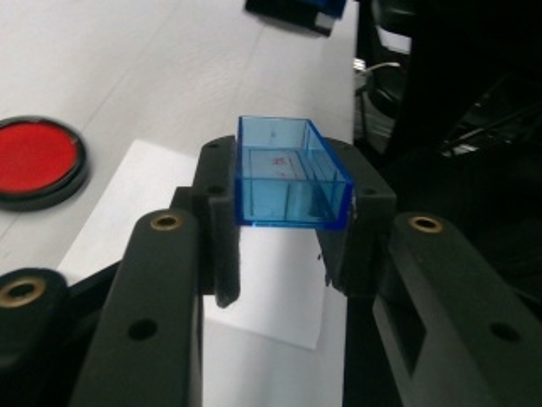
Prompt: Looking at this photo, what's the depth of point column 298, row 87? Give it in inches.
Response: 14 inches.

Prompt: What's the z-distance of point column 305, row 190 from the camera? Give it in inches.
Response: 3 inches.

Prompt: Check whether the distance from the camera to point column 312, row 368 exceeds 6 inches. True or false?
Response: True.

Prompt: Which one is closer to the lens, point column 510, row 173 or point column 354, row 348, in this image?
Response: Point column 354, row 348.

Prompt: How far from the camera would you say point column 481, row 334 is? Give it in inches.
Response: 2 inches.

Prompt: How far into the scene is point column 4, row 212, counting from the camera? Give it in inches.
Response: 8 inches.

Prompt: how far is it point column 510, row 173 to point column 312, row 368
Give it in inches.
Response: 10 inches.

